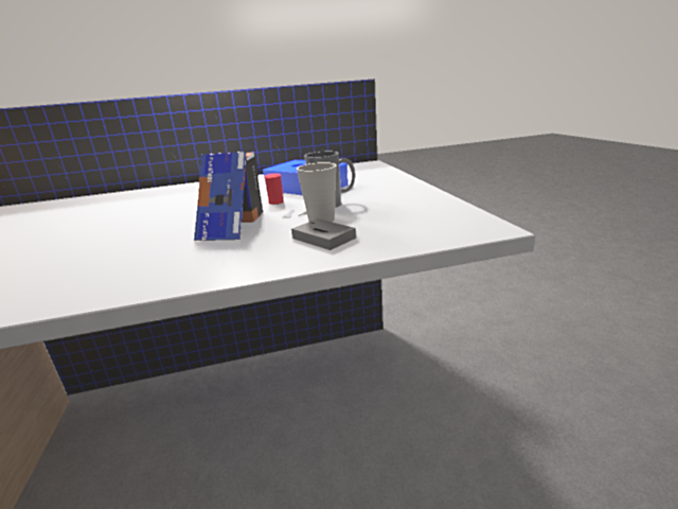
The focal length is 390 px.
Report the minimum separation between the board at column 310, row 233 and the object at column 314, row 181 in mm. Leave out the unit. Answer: 16
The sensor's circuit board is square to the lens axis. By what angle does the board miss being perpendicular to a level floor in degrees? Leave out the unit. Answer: 23
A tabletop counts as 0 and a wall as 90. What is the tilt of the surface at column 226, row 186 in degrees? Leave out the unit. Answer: 53
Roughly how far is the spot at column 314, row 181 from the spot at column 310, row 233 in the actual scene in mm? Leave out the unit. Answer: 112
